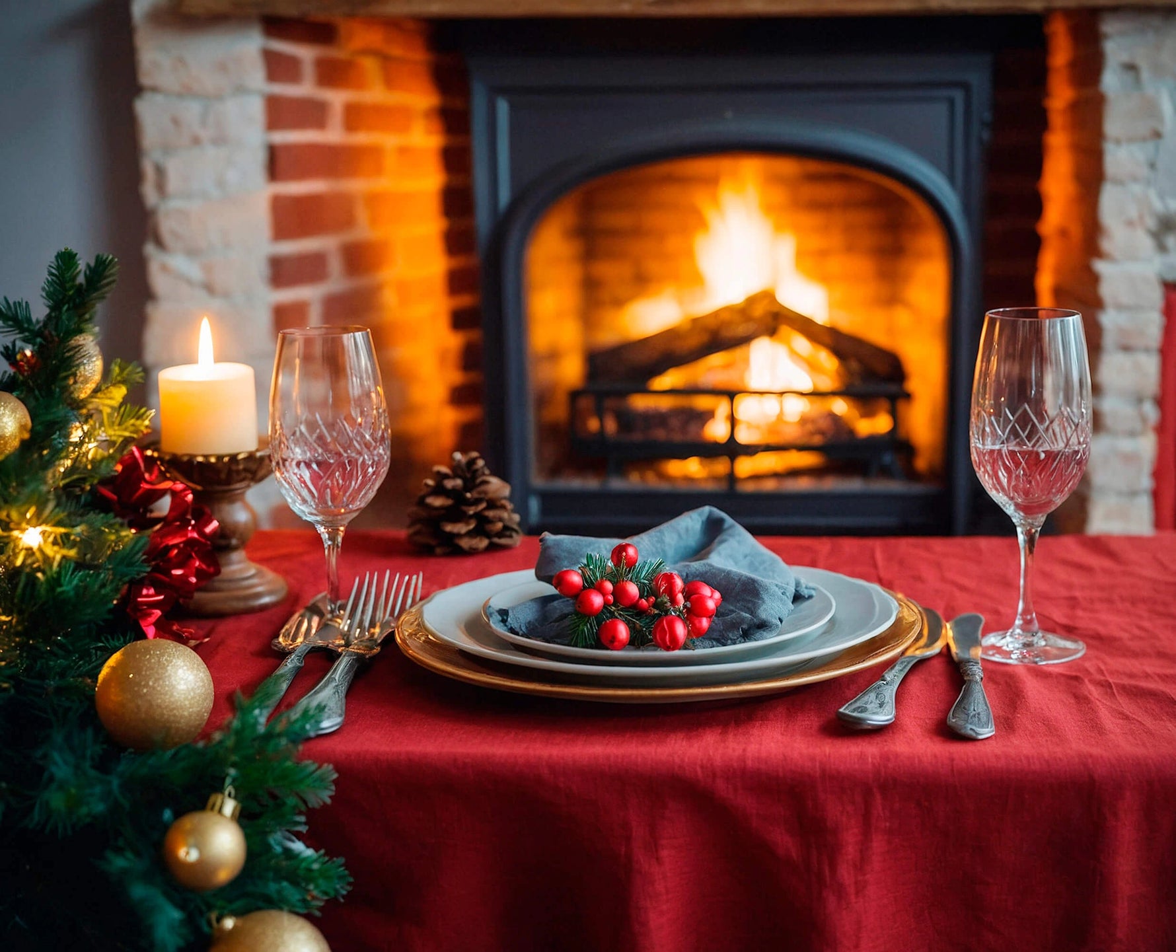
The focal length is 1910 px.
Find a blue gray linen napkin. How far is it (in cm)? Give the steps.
Position in the image: (686, 557)
Endpoints: (497, 609), (810, 588)
Span in the image = √((810 − 497)² + (609 − 588)²) = 314 px
Actual span ≈ 20.7 cm
Depth = focal length × actual span / span in the image = 1910 × 20.7 / 314 = 125.9 cm
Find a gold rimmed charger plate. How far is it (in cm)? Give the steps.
Position in the image: (580, 691)
Endpoints: (411, 659), (914, 639)
Span in the image = √((914 − 411)² + (659 − 639)²) = 503 px
Actual span ≈ 31.5 cm
Depth = focal length × actual span / span in the image = 1910 × 31.5 / 503 = 119.6 cm
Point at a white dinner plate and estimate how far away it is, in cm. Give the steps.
Position in the image: (775, 659)
Endpoints: (437, 635), (892, 621)
Span in the image = √((892 − 437)² + (635 − 621)²) = 455 px
Actual span ≈ 29.5 cm
Depth = focal length × actual span / span in the image = 1910 × 29.5 / 455 = 123.8 cm
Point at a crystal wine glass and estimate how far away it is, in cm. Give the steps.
Position in the image: (1031, 446)
Endpoints: (1028, 660), (1031, 308)
Span in the image = √((1031 − 1028)² + (660 − 308)²) = 352 px
Actual span ≈ 23.7 cm
Depth = focal length × actual span / span in the image = 1910 × 23.7 / 352 = 128.6 cm
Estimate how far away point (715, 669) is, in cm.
116.0
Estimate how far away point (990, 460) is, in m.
1.29
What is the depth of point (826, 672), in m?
1.17
